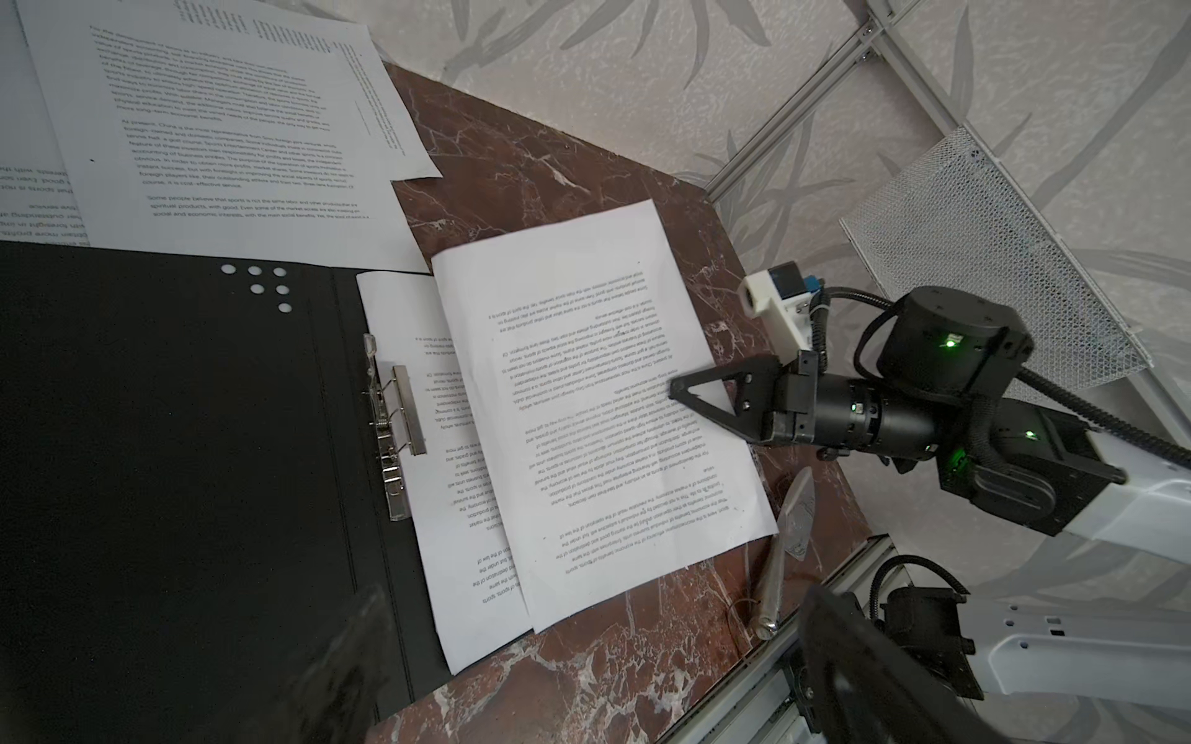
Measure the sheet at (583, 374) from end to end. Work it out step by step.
Actual size ≈ 29.6 cm
Edges: (532, 229), (655, 577)
Apparent size = √((655 - 532)² + (577 - 229)²) = 369 px
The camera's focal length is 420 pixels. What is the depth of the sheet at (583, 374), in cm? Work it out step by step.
Distance = focal length × actual size / apparent size = 420 × 29.6 / 369 = 33.7 cm
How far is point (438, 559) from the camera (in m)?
0.298
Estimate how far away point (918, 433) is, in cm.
31.3
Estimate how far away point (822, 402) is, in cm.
31.9
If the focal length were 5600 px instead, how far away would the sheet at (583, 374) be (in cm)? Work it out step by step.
Distance = focal length × actual size / apparent size = 5600 × 29.6 / 369 = 449.2 cm
